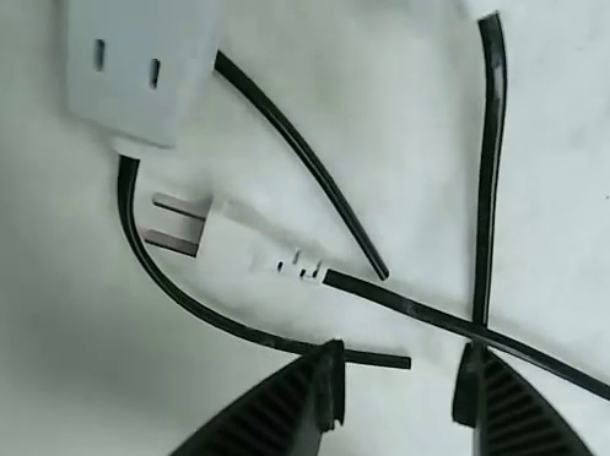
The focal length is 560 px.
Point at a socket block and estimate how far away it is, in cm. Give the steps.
Position in the image: (141, 68)
Opposite edges: (65, 74), (209, 74)
Size in pixels = 209 − 65 = 144 px
True size ≈ 3.2 cm
Depth = focal length × true size / size in pixels = 560 × 3.2 / 144 = 12.4 cm
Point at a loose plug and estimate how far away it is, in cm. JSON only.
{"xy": [215, 239], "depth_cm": 16.0}
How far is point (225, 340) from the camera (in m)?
0.191
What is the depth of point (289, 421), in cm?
10.6
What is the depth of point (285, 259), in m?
0.171
